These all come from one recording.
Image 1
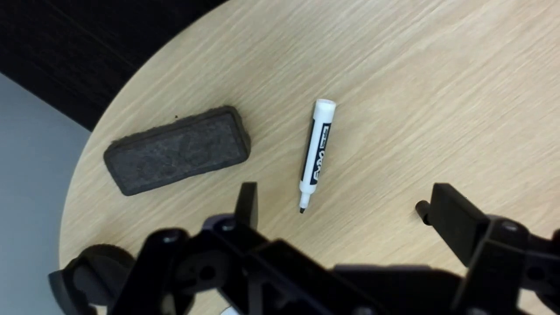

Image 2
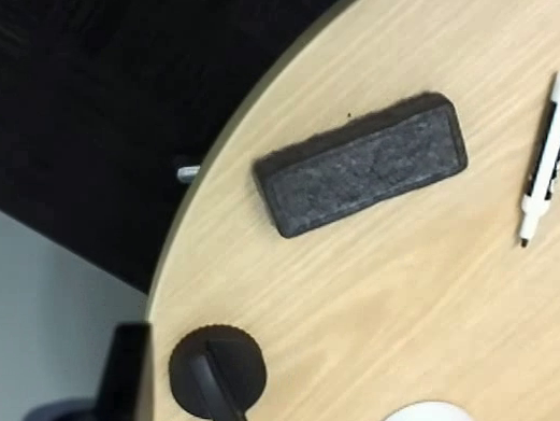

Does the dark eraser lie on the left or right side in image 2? right
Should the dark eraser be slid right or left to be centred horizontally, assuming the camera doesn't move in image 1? right
